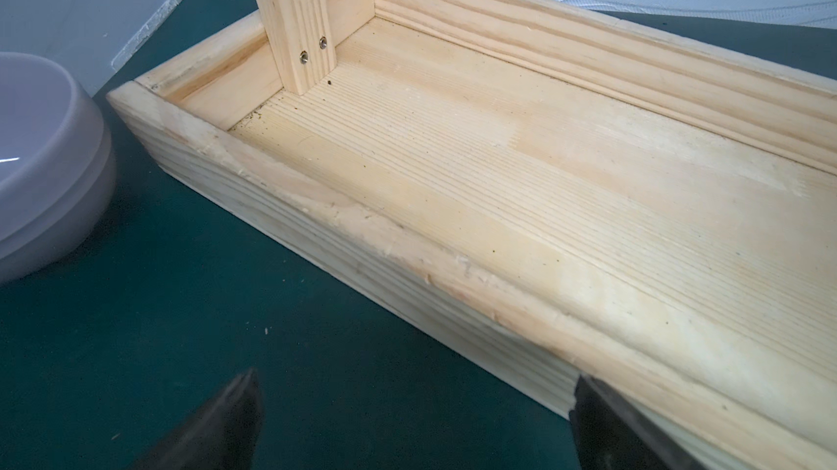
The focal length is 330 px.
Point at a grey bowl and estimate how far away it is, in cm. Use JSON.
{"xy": [59, 181], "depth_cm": 13.9}
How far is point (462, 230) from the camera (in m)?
0.185
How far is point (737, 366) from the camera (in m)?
0.149
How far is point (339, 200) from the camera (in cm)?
13.4
